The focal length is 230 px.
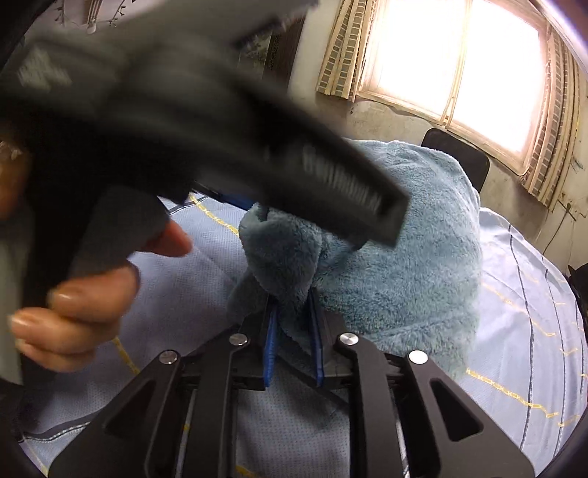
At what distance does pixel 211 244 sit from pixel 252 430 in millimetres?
166

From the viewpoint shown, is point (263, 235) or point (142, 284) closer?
point (263, 235)

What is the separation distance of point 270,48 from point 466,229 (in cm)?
162.1

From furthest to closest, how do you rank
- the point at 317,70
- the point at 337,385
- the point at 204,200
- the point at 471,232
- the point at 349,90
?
the point at 317,70 > the point at 349,90 > the point at 204,200 > the point at 471,232 > the point at 337,385

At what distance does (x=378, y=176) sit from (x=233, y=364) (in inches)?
3.09

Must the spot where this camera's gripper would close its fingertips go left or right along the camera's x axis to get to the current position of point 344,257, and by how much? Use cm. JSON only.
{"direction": "right", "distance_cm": 2.9}

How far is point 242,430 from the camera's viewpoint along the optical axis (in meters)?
0.087

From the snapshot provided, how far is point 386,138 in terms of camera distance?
3.770ft

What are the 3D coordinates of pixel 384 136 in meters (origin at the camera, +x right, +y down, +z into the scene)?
(0.549, -0.611, 1.152)

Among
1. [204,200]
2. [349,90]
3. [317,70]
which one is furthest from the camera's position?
[317,70]

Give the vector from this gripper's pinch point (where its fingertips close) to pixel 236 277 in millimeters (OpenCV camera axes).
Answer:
(-47, -5, 56)

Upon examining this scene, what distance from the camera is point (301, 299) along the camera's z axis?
107 millimetres

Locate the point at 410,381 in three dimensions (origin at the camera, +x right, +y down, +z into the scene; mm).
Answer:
(41, 48, 58)

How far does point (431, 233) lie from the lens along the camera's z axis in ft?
0.411

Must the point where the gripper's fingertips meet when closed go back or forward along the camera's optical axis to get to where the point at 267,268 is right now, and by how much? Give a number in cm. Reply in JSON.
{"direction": "back", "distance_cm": 2.2}

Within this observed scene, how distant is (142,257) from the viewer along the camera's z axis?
0.180 meters

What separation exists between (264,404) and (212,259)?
0.134 m

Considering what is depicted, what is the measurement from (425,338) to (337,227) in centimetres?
8.5

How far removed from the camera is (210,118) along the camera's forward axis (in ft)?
0.119

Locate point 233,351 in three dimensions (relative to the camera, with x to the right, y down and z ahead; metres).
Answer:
(-0.020, 0.040, 0.072)

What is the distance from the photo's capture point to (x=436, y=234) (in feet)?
0.407

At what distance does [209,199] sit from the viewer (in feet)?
0.873

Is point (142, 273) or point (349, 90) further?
point (349, 90)

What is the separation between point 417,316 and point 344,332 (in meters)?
0.049

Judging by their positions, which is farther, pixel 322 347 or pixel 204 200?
pixel 204 200

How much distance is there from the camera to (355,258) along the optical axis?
126mm

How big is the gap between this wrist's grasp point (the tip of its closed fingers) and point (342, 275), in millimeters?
33
